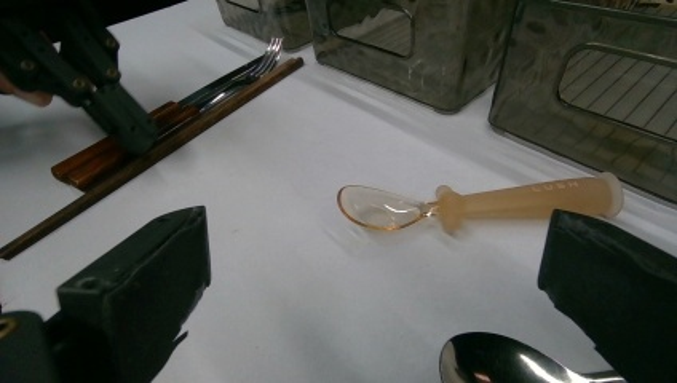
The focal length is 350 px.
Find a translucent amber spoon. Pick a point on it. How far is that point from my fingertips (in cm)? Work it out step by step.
Where the fingertips would meet: pixel (365, 211), depth ≈ 11.2 cm
Translucent amber spoon: pixel (382, 211), depth ≈ 18.1 cm
Forward = object depth − fingertip depth = 18.1 − 11.2 = 6.9 cm
Right of the fingertips ≈ 1.4 cm
Down from the fingertips ≈ 0.4 cm
Total distance = √(forward² + right² + down²) = √(6.9² + 1.4² + 0.4²) = 7.1 cm
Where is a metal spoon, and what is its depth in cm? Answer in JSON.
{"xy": [483, 356], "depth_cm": 11.2}
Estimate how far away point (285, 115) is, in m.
0.259
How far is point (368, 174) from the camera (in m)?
0.202
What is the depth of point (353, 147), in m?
0.222
